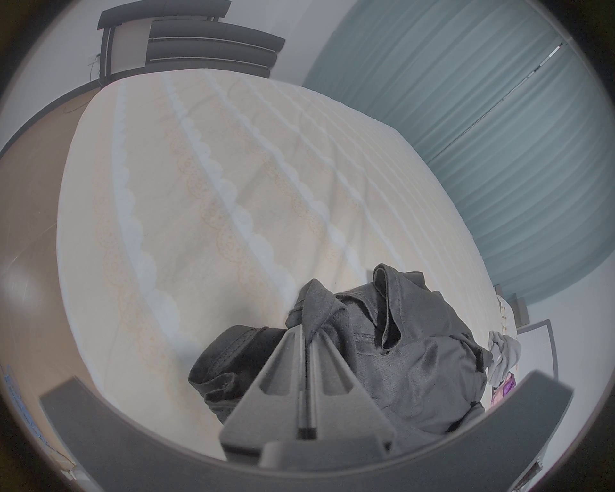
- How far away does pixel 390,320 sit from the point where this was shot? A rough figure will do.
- 12 cm
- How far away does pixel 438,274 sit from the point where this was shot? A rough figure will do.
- 25 cm
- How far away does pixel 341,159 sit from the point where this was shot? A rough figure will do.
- 24 cm
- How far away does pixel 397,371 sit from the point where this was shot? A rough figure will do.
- 12 cm
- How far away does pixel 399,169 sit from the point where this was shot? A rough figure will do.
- 41 cm
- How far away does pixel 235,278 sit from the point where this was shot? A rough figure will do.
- 10 cm
